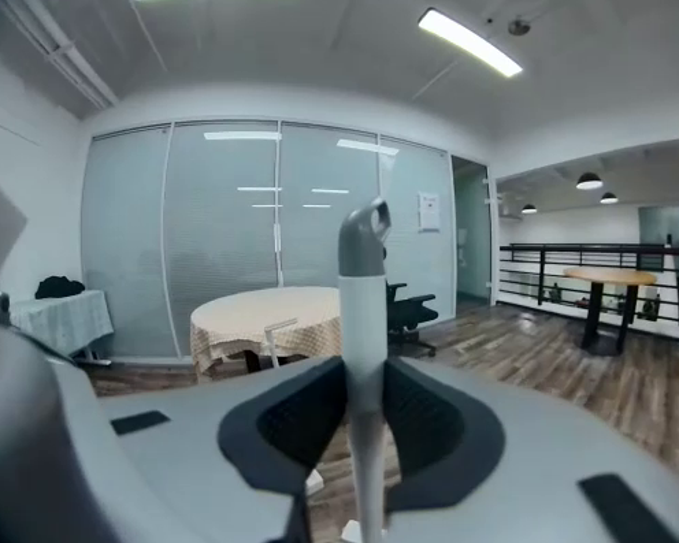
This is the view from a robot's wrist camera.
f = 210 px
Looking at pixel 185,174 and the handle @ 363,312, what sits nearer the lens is the handle @ 363,312.
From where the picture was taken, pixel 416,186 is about 226 cm away.
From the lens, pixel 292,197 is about 190 cm away.
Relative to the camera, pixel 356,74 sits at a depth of 186 cm.
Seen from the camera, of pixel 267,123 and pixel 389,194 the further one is pixel 389,194.
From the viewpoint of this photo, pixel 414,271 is 235 cm away.
